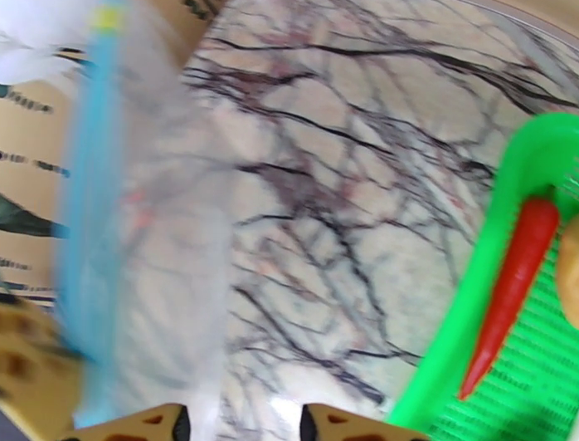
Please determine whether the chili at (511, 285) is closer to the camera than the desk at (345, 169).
Yes
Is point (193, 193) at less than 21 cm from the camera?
No
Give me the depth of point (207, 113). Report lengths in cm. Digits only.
43.4
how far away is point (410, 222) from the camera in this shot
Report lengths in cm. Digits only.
30.3
